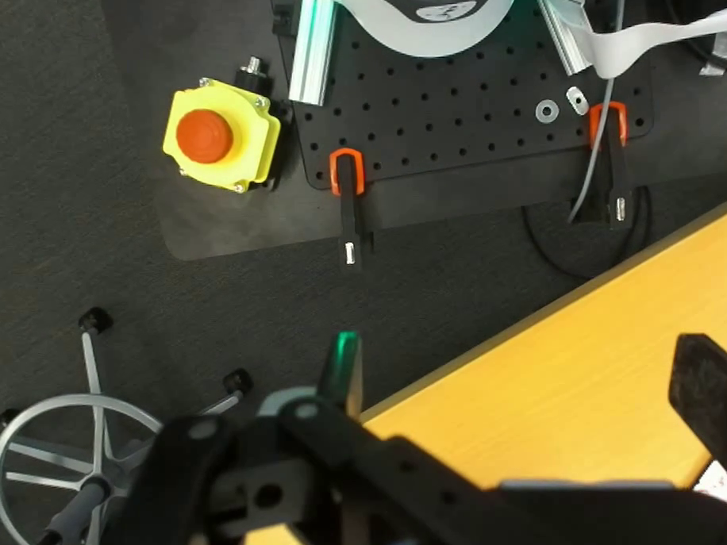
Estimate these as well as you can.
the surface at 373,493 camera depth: 8.7 cm
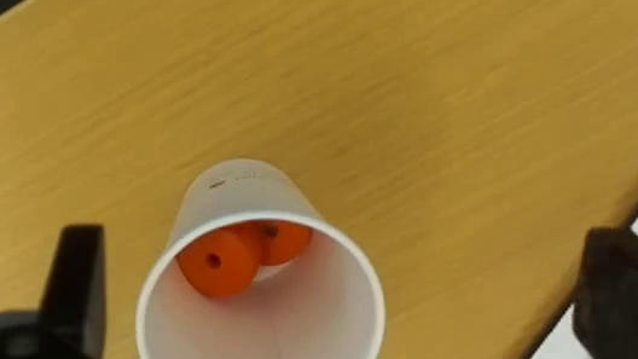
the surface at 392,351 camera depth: 45.9 cm
